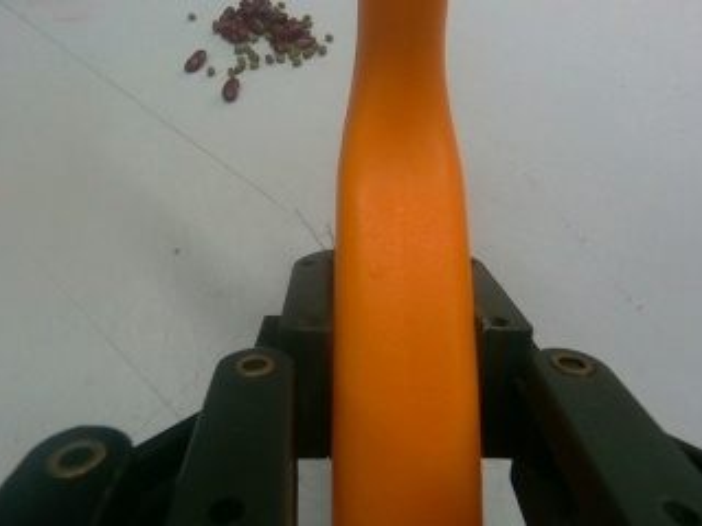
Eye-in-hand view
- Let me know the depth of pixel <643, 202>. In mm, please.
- 216 millimetres.
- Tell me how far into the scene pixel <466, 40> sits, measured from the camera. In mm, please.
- 276 millimetres.
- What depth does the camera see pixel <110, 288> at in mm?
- 200 millimetres.
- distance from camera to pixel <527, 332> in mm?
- 77 millimetres.
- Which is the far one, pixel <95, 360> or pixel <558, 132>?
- Pixel <558, 132>.
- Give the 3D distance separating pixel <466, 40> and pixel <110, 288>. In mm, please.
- 232 millimetres.
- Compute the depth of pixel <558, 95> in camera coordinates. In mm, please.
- 251 millimetres.
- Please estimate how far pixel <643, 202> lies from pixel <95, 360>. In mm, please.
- 243 millimetres.
